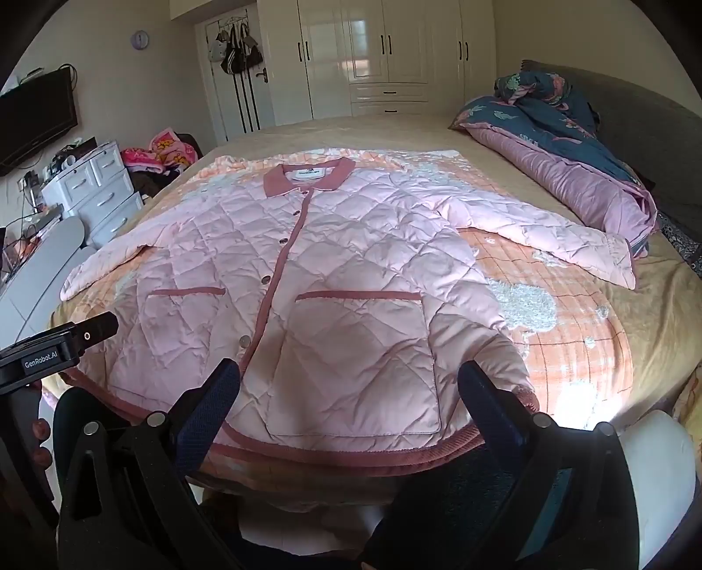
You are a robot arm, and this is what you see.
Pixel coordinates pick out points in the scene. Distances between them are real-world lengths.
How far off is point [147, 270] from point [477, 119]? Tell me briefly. Close to 1286 mm.
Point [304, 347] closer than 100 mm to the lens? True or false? false
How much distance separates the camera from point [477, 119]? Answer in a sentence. The depth is 922 mm.
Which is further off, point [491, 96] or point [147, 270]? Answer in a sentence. I think point [491, 96].
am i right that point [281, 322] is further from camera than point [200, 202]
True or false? false
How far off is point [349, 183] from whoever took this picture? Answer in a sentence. Point [349, 183] sits about 577 mm away.
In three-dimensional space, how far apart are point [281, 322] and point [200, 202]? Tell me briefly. Straight line: 484 mm.
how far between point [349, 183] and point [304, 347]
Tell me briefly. 433 mm or so.
